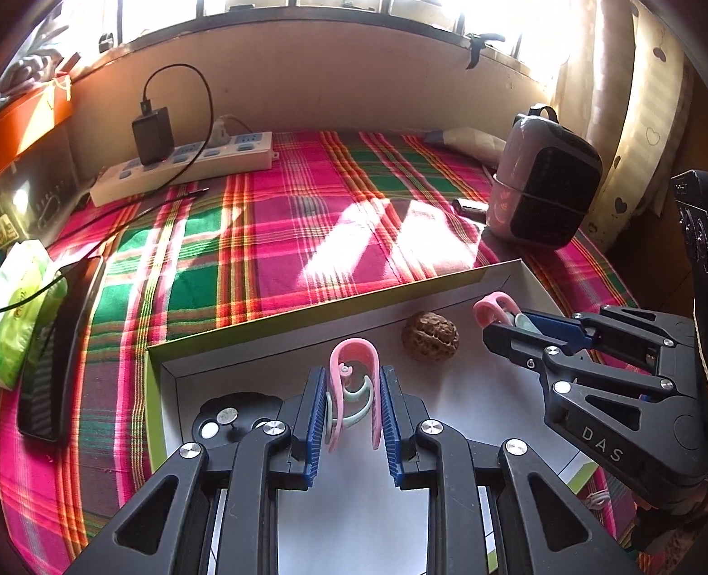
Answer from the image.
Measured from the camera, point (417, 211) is 10.2 in away.
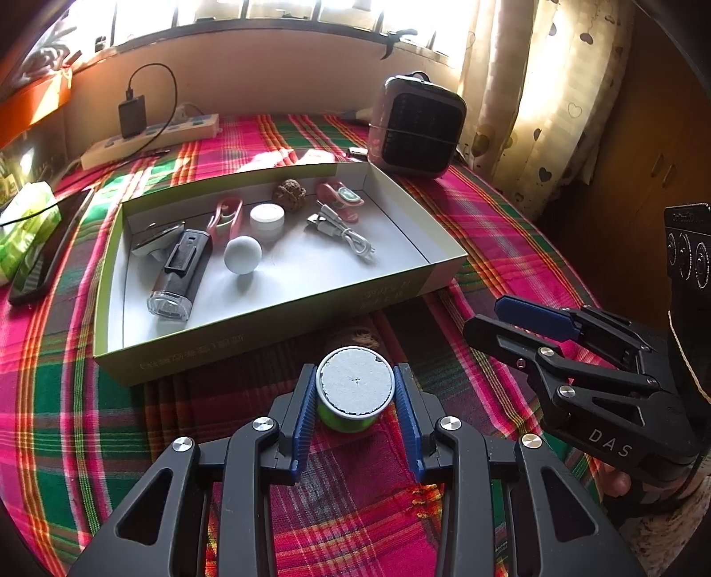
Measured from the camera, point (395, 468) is 4.8 in away.
